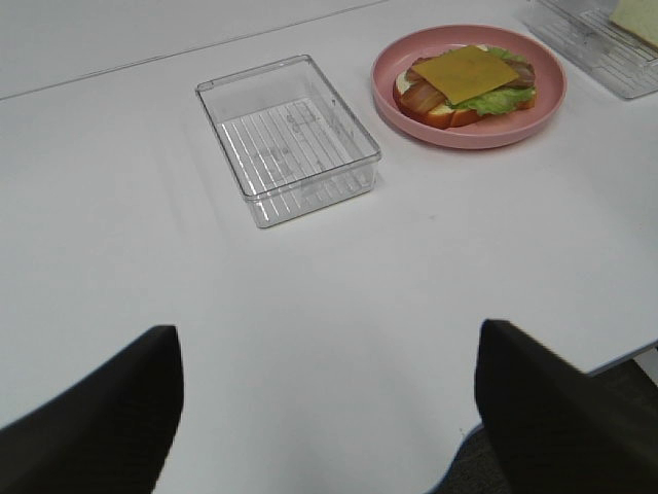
Q1. Quick check: how far is the surface at (x=545, y=429) from the surface at (x=418, y=155)? Reply in plain English.
A1. About 453 millimetres, straight-line.

Q2. Given the surface at (x=437, y=389) and the surface at (x=614, y=412), return the one closer to the camera. Reply in plain English.
A2. The surface at (x=614, y=412).

Q3. Depth of the surface at (x=620, y=410) from the viewer? Reply in plain English.
A3. The surface at (x=620, y=410) sits about 80 millimetres away.

Q4. How far does the camera sit from the surface at (x=545, y=429)? Reply in plain English.
A4. Roughly 89 millimetres from the viewpoint.

